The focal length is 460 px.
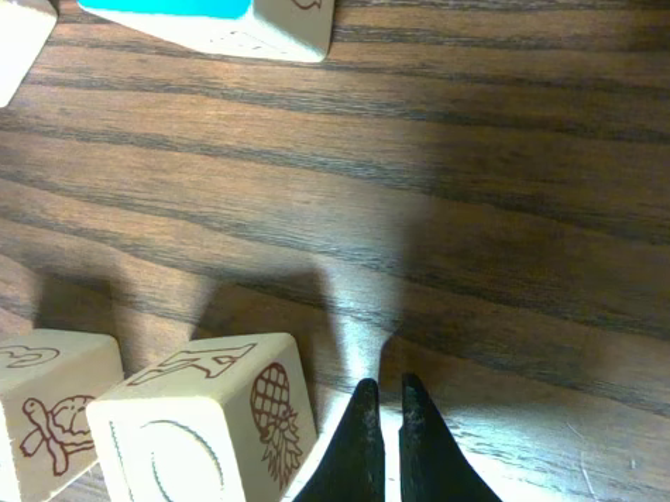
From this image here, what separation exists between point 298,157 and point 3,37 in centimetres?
7.0

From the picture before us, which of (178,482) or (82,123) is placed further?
(82,123)

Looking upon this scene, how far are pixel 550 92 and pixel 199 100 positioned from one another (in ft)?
0.237

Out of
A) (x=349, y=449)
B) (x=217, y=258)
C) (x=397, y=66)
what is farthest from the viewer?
(x=217, y=258)

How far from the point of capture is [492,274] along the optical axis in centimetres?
8.8

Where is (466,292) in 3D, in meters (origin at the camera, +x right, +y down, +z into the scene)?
(0.027, 0.008, 0.090)

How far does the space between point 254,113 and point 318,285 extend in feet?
0.128

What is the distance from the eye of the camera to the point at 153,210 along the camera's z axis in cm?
11.2

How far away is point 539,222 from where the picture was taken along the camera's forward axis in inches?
3.28

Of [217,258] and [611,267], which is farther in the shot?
[217,258]

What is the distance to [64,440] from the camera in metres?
0.108

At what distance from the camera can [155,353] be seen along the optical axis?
12.0 centimetres

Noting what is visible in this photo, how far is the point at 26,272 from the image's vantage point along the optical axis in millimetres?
129

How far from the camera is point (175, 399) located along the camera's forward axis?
8.1 centimetres

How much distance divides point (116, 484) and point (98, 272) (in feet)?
0.175

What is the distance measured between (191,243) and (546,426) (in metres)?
0.088

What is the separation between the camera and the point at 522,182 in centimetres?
8.3

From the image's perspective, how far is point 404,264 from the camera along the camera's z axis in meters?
0.094

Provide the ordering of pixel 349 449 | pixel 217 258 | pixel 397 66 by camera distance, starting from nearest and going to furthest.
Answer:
pixel 349 449 → pixel 397 66 → pixel 217 258

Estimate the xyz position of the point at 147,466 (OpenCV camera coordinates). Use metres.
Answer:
(-0.034, 0.039, 0.085)

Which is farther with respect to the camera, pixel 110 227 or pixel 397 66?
pixel 110 227

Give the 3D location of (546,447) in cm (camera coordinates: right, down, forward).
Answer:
(4.4, 4.1, 9.1)

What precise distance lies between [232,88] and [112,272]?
5.6 cm
